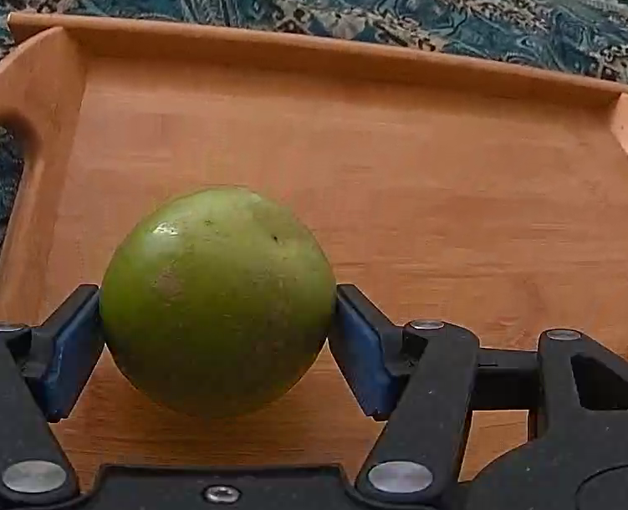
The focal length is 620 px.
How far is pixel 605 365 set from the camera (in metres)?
0.094

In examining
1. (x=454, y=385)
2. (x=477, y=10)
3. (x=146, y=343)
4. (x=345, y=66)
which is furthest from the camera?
(x=477, y=10)

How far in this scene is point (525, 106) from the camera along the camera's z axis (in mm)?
334

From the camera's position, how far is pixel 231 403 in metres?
0.138

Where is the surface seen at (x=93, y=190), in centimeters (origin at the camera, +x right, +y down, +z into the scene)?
(-8.2, -2.3, 22.2)

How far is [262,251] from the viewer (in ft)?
0.428

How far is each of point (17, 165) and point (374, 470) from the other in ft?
0.693

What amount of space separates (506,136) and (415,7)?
0.471 feet

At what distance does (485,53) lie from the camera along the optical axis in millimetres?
376

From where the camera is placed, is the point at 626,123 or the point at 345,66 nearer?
the point at 345,66

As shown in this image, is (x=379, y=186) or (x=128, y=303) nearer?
(x=128, y=303)

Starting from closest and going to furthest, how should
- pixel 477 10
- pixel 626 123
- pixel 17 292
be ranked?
1. pixel 17 292
2. pixel 626 123
3. pixel 477 10

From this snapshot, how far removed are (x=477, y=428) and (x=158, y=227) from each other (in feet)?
0.404

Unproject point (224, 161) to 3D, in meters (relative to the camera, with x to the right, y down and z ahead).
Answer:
(-0.036, -0.038, 0.249)

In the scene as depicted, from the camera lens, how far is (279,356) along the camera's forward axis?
0.133m

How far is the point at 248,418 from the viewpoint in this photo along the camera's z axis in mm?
180

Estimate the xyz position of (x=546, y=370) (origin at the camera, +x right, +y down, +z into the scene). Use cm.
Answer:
(3.7, 1.9, 9.3)

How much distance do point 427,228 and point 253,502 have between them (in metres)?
0.199

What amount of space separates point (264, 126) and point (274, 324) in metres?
0.158

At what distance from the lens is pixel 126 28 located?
0.271 metres

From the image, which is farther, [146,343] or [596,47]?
[596,47]

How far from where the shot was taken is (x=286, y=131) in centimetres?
27.1

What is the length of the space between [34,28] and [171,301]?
203 mm
